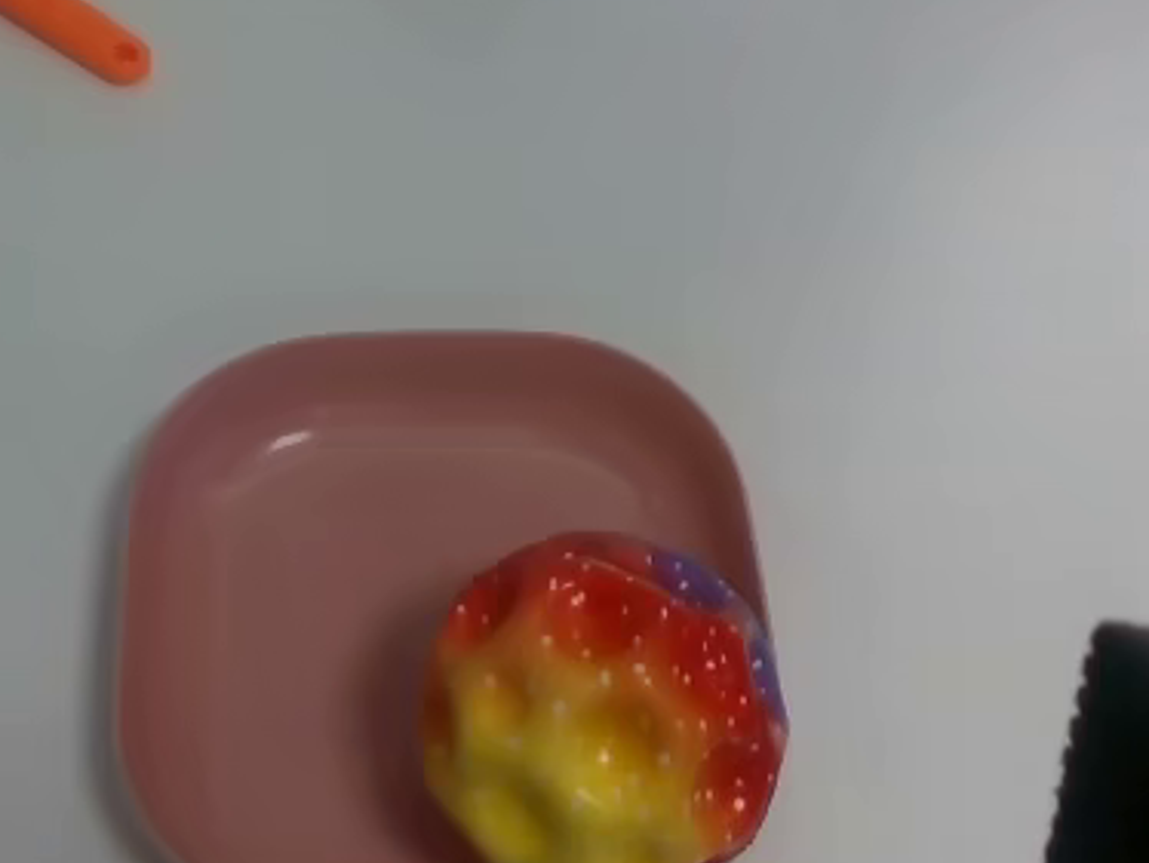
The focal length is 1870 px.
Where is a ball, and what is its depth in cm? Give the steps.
Position in the image: (603, 720)
Opposite edges: (429, 684), (782, 754)
Span in the image = √((782 - 429)² + (754 - 684)²) = 360 px
Physical span ≈ 6.3 cm
Distance from the camera = focal length × physical span / span in the image = 1870 × 6.3 / 360 = 32.7 cm
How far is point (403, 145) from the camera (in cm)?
47.5
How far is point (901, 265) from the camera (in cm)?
45.4
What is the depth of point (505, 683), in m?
0.331
